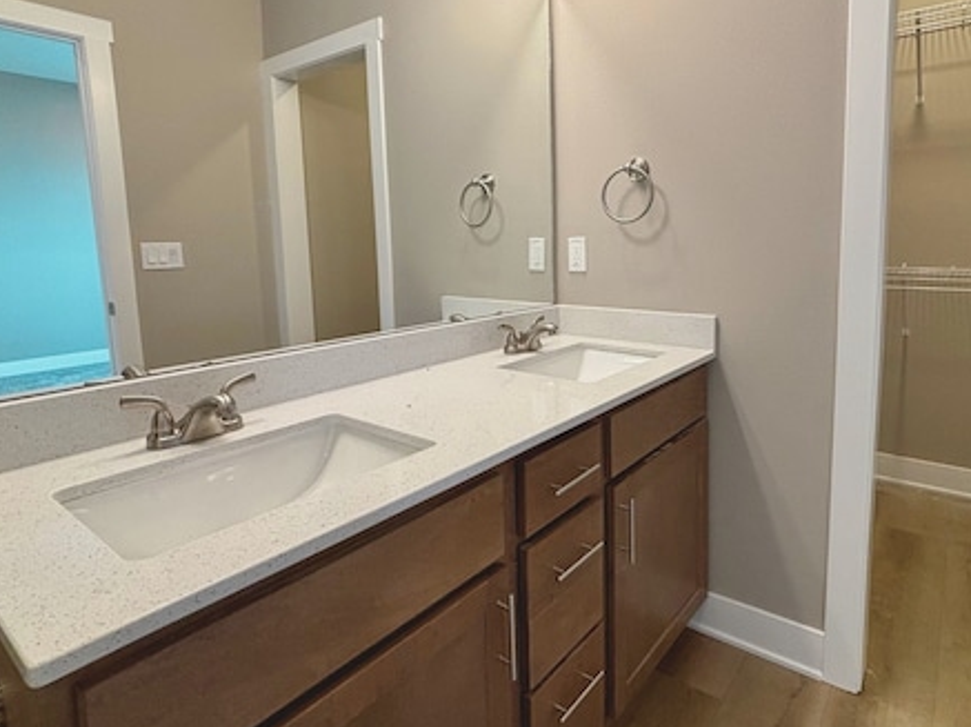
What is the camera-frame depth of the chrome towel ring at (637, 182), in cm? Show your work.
Opposite edges: (633, 156), (633, 225)
Actual size across the view ≈ 20.3 cm
Apparent size = 225 − 156 = 69 px
Focal length ≈ 580 px
Depth = focal length × actual size ÷ apparent size = 580 × 20.3 ÷ 69 = 170.6 cm
